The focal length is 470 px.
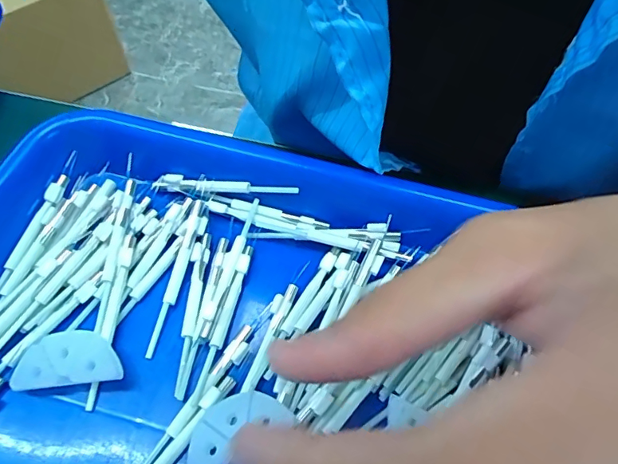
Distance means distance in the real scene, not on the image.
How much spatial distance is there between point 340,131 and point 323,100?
16 mm

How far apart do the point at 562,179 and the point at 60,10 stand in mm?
1153

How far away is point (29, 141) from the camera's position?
0.21 metres

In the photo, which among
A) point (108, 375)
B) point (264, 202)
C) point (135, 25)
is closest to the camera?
point (108, 375)

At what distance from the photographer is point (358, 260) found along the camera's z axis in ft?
0.67

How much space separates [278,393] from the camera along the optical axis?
17.8cm

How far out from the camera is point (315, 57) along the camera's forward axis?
0.19 m

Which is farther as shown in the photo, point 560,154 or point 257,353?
point 560,154

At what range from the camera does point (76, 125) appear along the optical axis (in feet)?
0.73

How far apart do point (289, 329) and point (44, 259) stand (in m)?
0.11

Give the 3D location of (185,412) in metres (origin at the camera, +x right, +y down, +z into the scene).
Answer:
(-0.045, 0.067, 0.173)

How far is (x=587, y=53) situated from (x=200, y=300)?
0.542ft

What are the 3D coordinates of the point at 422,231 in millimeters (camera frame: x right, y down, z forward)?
(51, 0, 211)

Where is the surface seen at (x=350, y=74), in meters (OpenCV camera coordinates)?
(0.015, -0.058, 0.176)

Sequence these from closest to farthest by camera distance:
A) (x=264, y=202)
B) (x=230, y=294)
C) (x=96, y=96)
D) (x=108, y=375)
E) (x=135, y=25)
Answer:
(x=108, y=375), (x=230, y=294), (x=264, y=202), (x=96, y=96), (x=135, y=25)

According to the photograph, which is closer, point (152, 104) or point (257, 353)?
point (257, 353)

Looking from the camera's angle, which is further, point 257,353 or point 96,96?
point 96,96

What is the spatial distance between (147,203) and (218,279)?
5.4 centimetres

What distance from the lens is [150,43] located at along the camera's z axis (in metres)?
1.31

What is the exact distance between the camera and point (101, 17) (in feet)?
3.77

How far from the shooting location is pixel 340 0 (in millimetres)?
164

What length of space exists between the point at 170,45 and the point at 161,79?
131 mm

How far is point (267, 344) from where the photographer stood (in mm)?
187
